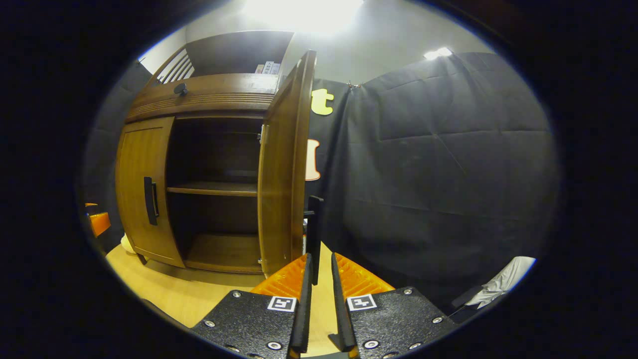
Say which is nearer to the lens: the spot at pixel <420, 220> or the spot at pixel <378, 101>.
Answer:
The spot at pixel <420, 220>.
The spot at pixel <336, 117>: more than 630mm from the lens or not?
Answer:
Yes.
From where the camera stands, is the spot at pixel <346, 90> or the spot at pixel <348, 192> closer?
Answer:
The spot at pixel <348, 192>.
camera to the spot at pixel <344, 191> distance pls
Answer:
1199mm.
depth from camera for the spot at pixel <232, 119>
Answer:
373mm.
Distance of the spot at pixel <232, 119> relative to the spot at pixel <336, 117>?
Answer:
1275mm.
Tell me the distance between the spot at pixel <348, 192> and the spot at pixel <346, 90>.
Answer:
1218mm.
